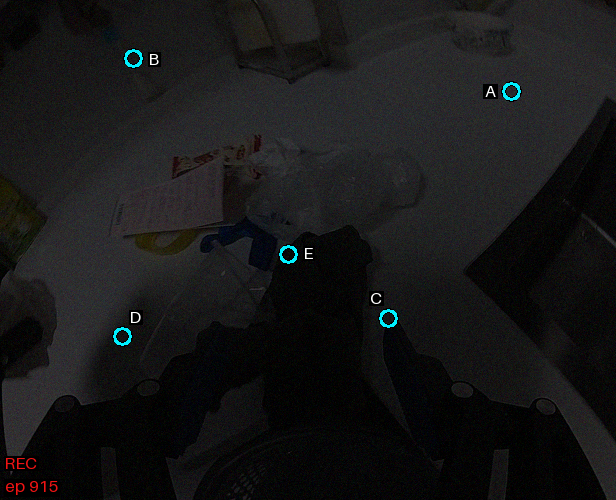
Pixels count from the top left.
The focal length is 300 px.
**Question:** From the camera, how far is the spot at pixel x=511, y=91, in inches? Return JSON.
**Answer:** {"estimate_in": 11.2}

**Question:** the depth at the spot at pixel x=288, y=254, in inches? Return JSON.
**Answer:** {"estimate_in": 7.5}

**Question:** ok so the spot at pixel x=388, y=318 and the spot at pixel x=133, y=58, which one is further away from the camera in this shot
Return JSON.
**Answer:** {"estimate": "spot at pixel x=133, y=58"}

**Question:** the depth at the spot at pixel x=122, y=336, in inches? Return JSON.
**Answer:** {"estimate_in": 9.2}

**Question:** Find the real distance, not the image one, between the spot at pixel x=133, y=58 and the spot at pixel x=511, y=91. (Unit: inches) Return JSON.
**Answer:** {"estimate_in": 24.6}

